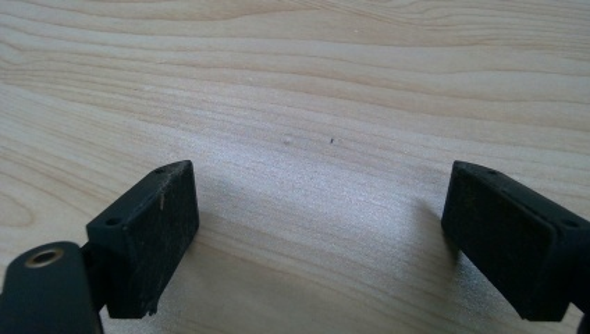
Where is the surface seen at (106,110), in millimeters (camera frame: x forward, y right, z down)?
(121, -76, -23)

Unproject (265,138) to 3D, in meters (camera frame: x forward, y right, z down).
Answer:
(0.115, -0.011, -0.011)

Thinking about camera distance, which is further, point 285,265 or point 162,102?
point 162,102

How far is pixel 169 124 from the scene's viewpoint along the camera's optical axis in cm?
11.8

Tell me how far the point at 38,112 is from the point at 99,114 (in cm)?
2.5

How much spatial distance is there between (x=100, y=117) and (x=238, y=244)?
77mm

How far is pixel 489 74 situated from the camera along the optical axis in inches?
5.07

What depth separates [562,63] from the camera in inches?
5.18

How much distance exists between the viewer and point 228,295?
0.091 m

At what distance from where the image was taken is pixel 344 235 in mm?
99

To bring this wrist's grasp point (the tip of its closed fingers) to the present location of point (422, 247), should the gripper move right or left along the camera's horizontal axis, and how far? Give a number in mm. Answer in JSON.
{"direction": "right", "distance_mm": 32}

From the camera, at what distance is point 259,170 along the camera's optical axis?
109 mm

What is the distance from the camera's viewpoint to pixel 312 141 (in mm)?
114

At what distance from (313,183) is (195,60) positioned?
0.078 metres

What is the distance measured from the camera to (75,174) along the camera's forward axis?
0.109 meters

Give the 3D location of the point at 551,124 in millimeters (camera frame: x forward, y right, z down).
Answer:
(118, 101, -17)

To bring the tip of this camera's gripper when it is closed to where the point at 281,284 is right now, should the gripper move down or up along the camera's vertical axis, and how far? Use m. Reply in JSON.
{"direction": "down", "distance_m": 0.028}

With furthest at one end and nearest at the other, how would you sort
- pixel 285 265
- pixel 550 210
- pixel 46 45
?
pixel 46 45 → pixel 285 265 → pixel 550 210

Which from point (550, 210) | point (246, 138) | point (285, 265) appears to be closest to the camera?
point (550, 210)

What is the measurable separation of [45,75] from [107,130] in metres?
0.045

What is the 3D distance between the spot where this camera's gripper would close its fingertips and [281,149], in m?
0.020

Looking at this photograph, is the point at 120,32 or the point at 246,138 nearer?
the point at 246,138

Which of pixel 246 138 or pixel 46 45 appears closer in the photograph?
pixel 246 138

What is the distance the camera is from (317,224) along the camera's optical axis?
10.0 cm

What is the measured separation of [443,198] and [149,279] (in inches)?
3.66

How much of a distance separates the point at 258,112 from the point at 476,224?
84 mm

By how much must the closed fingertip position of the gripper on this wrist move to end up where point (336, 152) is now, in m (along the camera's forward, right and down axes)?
(0.000, 0.007, -0.014)
